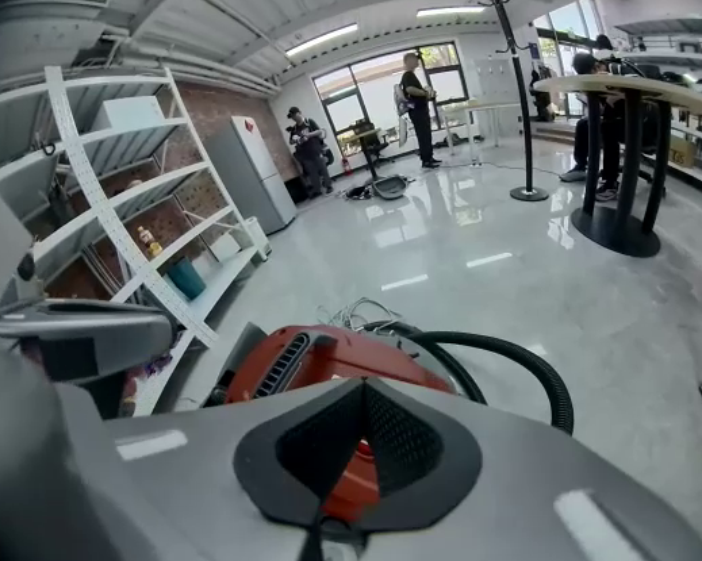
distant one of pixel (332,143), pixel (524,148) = pixel (332,143)
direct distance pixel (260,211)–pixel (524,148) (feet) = 12.8
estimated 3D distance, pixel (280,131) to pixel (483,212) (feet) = 15.9
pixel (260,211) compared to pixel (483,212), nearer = pixel (483,212)
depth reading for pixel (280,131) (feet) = 13.2
